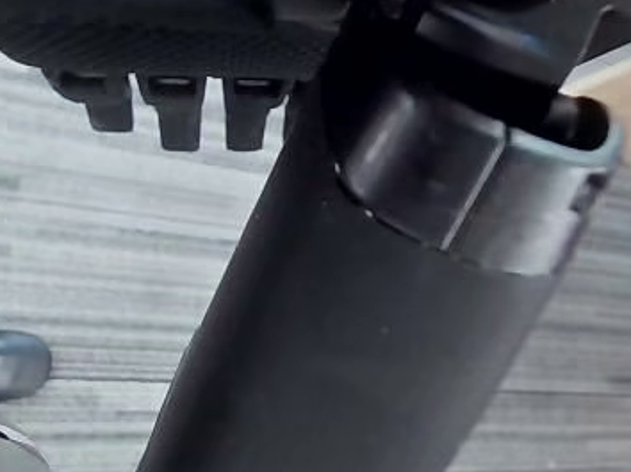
How far from the camera would you say the surface at x=605, y=305 is? I need it in meters. Roughly is fine. Answer: It's 0.88 metres away.
Which is the more distant of the surface at x=450, y=195 and the surface at x=612, y=442? Answer: The surface at x=612, y=442 is deeper.
How far off is the surface at x=606, y=123 from whoever took this picture? I need it in meters. Roughly is fine. Answer: 0.05 metres from the camera.
Which one is more in the foreground, the surface at x=560, y=439 or the surface at x=43, y=227? Answer: The surface at x=43, y=227, by the look of it.
